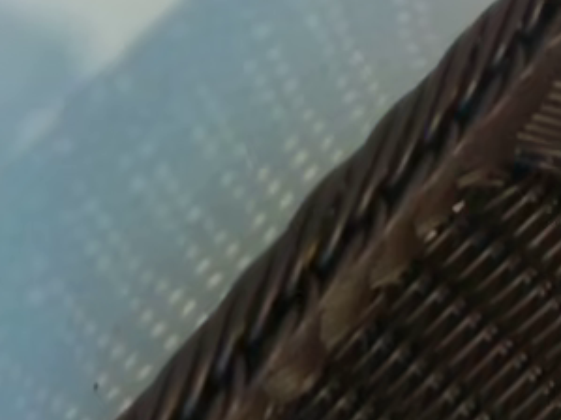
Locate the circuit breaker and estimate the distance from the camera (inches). Circuit breaker not found.
